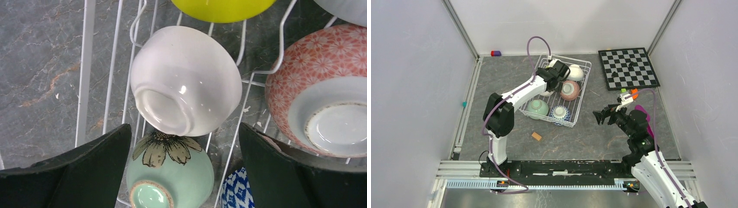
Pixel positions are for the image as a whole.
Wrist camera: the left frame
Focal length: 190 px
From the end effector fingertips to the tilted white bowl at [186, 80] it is 3.9cm.
